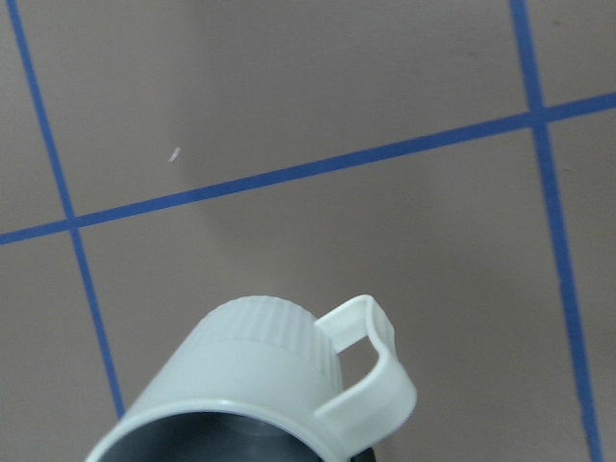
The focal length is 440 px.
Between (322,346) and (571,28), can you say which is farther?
(571,28)

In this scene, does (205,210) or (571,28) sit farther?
(205,210)

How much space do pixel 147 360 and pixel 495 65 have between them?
371 millimetres

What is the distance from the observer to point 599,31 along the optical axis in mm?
283

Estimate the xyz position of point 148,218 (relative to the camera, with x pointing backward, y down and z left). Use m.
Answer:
(-0.385, -0.010, 0.139)

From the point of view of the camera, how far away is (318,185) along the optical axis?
34.3 centimetres

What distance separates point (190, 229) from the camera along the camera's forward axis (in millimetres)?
376

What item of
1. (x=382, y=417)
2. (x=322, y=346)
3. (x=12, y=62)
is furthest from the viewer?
(x=12, y=62)

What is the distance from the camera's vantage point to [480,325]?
32.7cm

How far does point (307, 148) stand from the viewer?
341 mm

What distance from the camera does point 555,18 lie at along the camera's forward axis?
288 mm

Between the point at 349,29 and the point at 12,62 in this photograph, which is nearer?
the point at 349,29

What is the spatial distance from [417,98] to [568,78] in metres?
0.097

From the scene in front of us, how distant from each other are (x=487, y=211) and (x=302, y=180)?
13.7 centimetres

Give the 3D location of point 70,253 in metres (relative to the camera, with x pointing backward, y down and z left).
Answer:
(-0.410, 0.022, 0.220)

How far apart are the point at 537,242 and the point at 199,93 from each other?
27.7 centimetres

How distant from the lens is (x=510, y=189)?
12.17 inches

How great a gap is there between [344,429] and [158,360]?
12.32 inches

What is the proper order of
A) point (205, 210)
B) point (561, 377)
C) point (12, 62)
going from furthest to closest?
1. point (12, 62)
2. point (205, 210)
3. point (561, 377)

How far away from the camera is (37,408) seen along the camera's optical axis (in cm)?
44.7

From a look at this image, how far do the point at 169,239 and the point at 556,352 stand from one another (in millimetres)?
313

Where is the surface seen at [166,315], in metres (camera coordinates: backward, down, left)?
(-0.393, 0.076, 0.126)

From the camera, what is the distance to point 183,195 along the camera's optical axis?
1.225 ft
